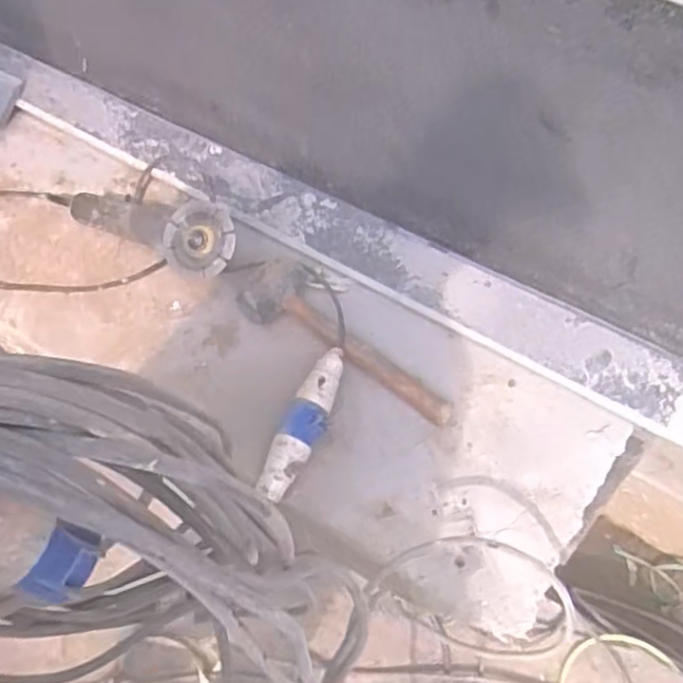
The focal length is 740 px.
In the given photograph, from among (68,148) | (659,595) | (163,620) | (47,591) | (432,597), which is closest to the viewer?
(47,591)

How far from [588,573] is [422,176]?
38.59 inches

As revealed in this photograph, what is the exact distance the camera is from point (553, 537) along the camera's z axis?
904mm

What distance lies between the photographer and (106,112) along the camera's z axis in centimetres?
118.8

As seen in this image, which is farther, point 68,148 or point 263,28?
point 68,148

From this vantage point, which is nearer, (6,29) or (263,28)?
(263,28)

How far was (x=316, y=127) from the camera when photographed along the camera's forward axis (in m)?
1.079

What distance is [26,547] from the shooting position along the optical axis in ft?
1.239

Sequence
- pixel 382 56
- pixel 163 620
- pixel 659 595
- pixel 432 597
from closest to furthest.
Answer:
1. pixel 163 620
2. pixel 432 597
3. pixel 382 56
4. pixel 659 595

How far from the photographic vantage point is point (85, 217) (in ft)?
3.561

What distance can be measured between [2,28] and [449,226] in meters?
0.880

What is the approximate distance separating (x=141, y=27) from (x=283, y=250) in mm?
436

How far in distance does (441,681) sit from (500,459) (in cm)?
55.0

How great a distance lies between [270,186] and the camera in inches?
43.71

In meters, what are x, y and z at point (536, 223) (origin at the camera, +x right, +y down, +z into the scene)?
(0.259, -0.157, 0.982)

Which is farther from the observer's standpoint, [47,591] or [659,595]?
[659,595]

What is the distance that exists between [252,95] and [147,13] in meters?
0.220

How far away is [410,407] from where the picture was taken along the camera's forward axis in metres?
0.949

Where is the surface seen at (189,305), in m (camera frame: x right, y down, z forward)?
(-0.219, -0.052, 1.064)

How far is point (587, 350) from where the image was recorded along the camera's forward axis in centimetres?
97.3

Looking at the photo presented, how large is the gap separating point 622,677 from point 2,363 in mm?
1304

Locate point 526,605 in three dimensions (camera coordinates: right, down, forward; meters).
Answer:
(0.206, 0.294, 0.822)

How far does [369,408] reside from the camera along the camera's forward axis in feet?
3.161
